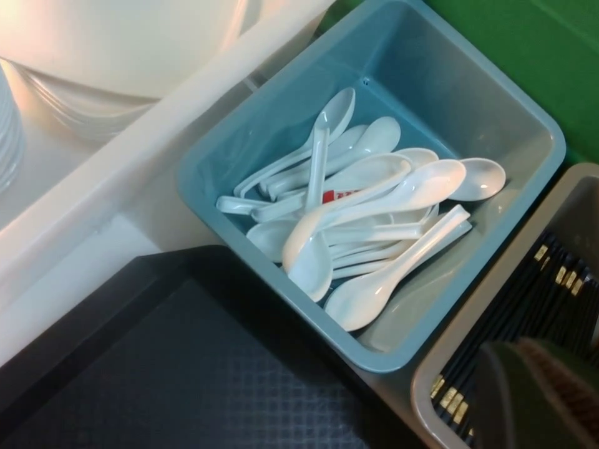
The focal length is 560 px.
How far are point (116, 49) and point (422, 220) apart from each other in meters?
0.30

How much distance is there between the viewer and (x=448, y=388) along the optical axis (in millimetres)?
486

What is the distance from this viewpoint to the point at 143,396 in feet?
1.44

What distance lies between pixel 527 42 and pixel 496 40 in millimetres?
28

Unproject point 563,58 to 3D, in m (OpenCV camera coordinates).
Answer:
(0.218, -0.138, 0.469)

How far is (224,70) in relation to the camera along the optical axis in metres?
0.40

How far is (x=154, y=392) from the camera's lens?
443 mm

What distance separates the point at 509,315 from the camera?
52.4 cm

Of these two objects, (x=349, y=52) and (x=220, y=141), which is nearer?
(x=220, y=141)

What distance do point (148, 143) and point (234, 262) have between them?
14.9cm

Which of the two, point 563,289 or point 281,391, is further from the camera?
point 563,289

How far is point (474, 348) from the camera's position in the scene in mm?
505

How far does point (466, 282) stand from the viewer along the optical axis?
1.445 feet

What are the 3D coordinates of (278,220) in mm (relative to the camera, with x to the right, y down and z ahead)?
(-18, -4, 492)

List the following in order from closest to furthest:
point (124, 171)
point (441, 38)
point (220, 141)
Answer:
point (124, 171) → point (220, 141) → point (441, 38)

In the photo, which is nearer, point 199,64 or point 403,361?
point 403,361

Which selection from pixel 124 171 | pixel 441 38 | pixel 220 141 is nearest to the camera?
pixel 124 171

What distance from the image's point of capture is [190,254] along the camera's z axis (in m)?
0.48

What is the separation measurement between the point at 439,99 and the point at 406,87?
3.8 centimetres

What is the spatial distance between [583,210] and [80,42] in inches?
18.55

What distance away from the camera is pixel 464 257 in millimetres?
462

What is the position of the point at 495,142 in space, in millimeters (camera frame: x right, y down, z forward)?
(190, -80, 548)

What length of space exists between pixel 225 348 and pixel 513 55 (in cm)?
35.4
